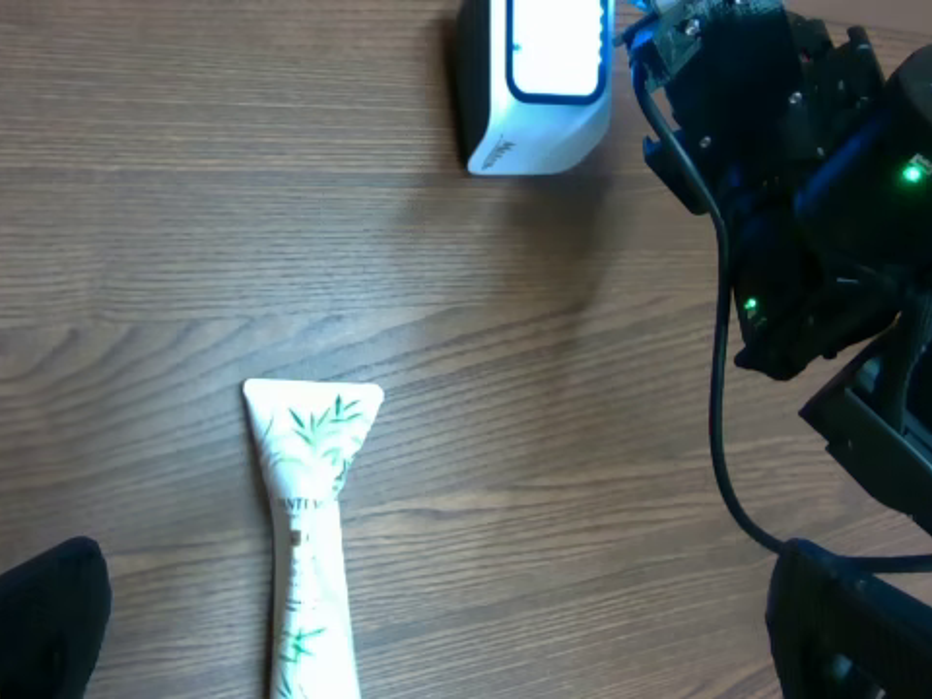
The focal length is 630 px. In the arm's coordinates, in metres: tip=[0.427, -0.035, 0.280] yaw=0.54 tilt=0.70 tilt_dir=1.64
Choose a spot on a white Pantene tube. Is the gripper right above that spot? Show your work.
White Pantene tube: pixel (311, 418)
Going straight down, the gripper lands at: (247, 482)
Error right in the image ≈ 0.032 m
Error up in the image ≈ 0.037 m
Image right, in the arm's axes = (cos(yaw), sin(yaw)) = (cos(0.54), sin(0.54)) = (0.858, 0.514)
Image up, in the arm's axes = (-sin(yaw), cos(yaw)) = (-0.514, 0.858)
Move = error right · image right + error up · image up = 0.032 · (0.858, 0.514) + 0.037 · (-0.514, 0.858) = (0.008, 0.048) m
Goal = tip + move = (0.427, -0.035) + (0.008, 0.048) = (0.435, 0.013) m
Length of the move = √(0.008² + 0.048²) = 0.049 m
Lined up (within 0.02 m)? 0.049 ≥ 0.02, so no
